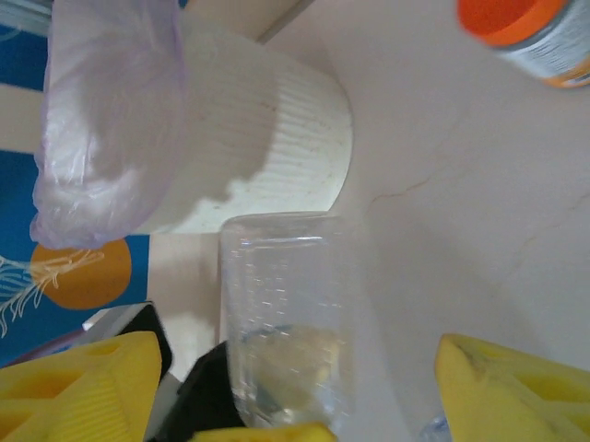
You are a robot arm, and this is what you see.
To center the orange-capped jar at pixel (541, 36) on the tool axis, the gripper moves 5 in right and 3 in up.
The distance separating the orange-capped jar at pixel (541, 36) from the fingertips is 8 in.
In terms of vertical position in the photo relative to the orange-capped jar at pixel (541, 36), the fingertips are further down.
